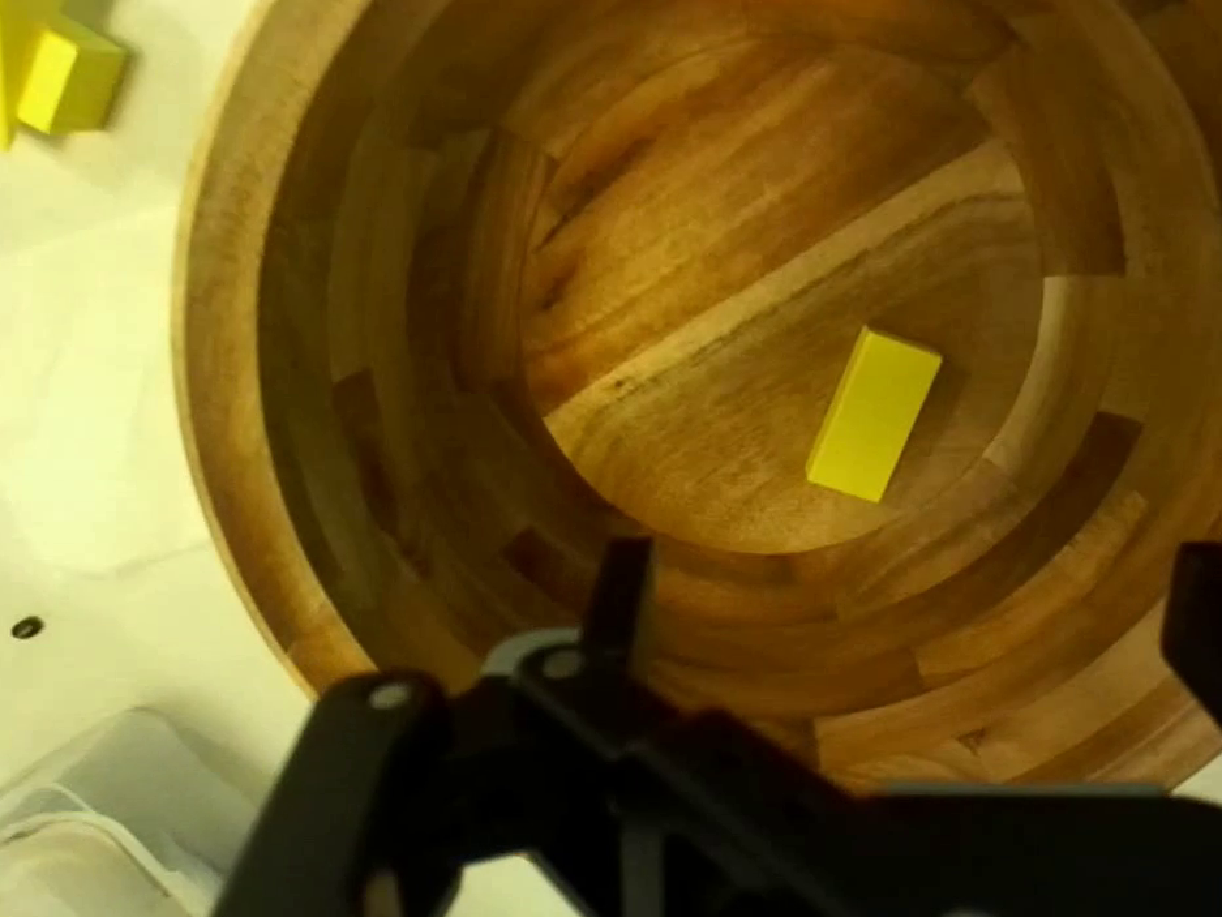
**Question:** How much jaw opening does the yellow block at (892,369) require?
(A) 60 millimetres (B) 31 millimetres (C) 16 millimetres (D) 118 millimetres
**Answer:** (B)

**Question:** Actual length of the yellow block at (892,369), please.
(A) 59 millimetres (B) 33 millimetres (C) 18 millimetres
**Answer:** (A)

